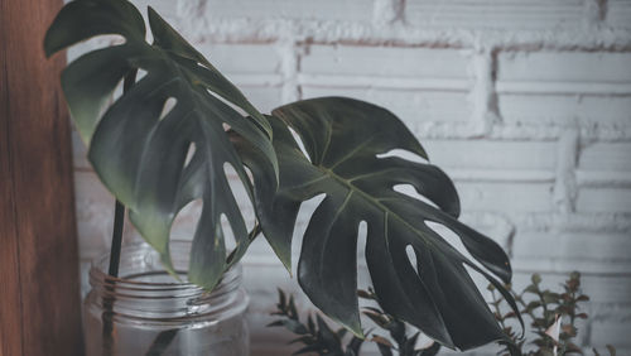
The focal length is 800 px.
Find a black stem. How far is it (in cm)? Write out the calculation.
Position in the image: (116, 239)
Edges: (112, 275), (120, 202)
Span in the image = √((120 - 112)² + (275 - 202)²) = 73 px
True span ≈ 4.9 cm
Distance = focal length · true span / span in the image = 800 · 4.9 / 73 = 53.7 cm
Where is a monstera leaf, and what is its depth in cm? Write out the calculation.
Position in the image: (385, 219)
Edges: (271, 118), (491, 340)
Span in the image = √((491 - 271)² + (340 - 118)²) = 313 px
True span ≈ 20.6 cm
Distance = focal length · true span / span in the image = 800 · 20.6 / 313 = 52.7 cm
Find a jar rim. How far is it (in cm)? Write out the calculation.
Position in the image: (157, 285)
Edges: (90, 268), (239, 277)
Span in the image = √((239 - 90)² + (277 - 268)²) = 149 px
True span ≈ 11.0 cm
Distance = focal length · true span / span in the image = 800 · 11.0 / 149 = 59.1 cm
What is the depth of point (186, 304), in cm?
57.5
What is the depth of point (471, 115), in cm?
71.5
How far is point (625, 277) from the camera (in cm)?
73.8
